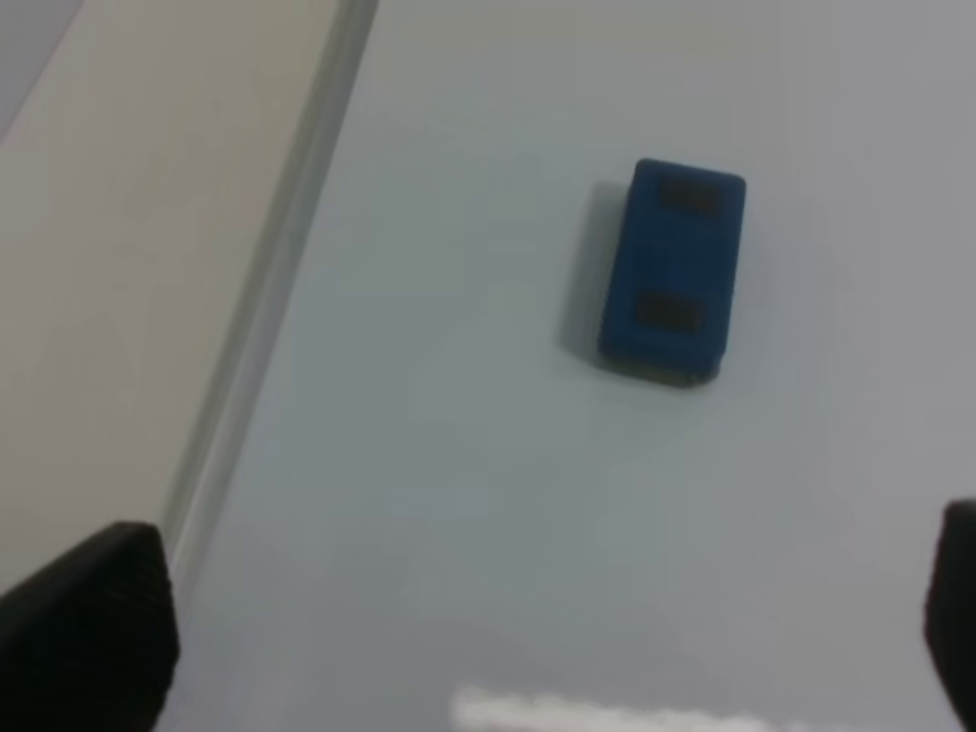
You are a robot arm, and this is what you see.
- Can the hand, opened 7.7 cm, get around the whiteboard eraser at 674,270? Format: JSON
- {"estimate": true}
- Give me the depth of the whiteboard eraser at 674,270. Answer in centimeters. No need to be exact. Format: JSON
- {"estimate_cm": 40}
